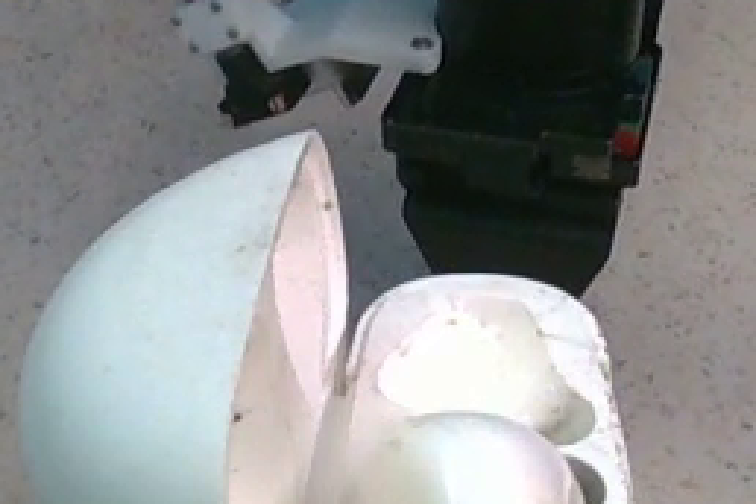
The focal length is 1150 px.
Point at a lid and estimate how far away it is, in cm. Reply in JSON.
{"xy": [186, 344], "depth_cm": 6.3}
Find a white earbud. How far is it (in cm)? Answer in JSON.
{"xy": [467, 499], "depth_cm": 6.4}
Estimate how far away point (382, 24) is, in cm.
31.9
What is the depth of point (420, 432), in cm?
6.8
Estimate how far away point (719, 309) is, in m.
0.422
